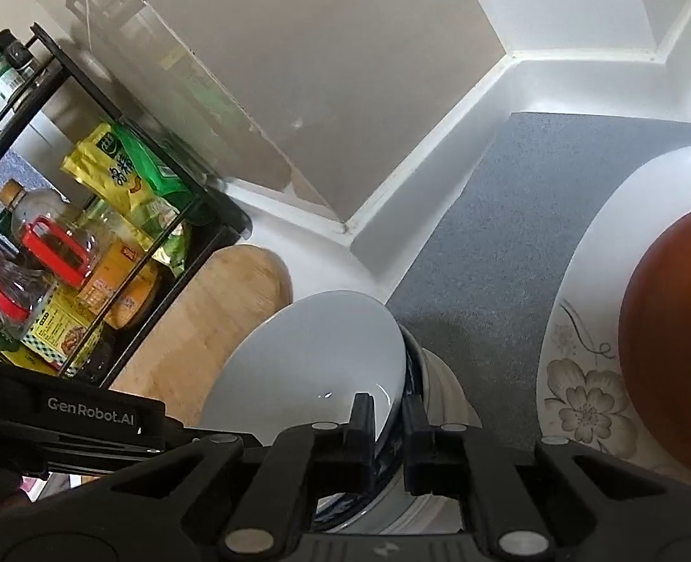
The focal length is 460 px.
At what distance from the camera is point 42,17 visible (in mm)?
436

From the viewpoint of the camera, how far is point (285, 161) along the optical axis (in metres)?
0.309

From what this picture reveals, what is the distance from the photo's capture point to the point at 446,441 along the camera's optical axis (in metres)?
0.097

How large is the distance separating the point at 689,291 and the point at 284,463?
209 millimetres

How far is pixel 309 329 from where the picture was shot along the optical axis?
197 mm

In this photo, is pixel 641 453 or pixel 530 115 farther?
pixel 530 115

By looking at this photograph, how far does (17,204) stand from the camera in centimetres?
46.8

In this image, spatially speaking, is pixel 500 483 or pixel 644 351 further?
pixel 644 351

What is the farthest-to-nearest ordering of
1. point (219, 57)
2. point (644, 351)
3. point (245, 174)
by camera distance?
point (245, 174) → point (219, 57) → point (644, 351)

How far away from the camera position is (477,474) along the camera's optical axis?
0.243ft

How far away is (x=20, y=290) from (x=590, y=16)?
0.658 metres

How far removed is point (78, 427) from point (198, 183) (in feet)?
1.472

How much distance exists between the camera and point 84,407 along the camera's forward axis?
0.471ft

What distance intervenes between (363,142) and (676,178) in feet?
0.691

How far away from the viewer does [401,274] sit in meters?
0.346

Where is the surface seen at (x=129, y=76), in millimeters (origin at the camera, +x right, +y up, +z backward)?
(-228, 211, -419)

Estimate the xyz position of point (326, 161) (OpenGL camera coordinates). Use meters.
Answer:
(-0.014, 0.083, -0.318)

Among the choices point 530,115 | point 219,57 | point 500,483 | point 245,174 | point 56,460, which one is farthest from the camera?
point 245,174

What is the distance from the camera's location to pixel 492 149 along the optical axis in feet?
1.174

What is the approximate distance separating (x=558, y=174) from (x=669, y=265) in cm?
12.4

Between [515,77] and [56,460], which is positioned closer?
[56,460]

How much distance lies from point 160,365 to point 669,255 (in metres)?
0.485

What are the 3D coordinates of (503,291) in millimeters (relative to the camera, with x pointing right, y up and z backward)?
(95, -6, -272)
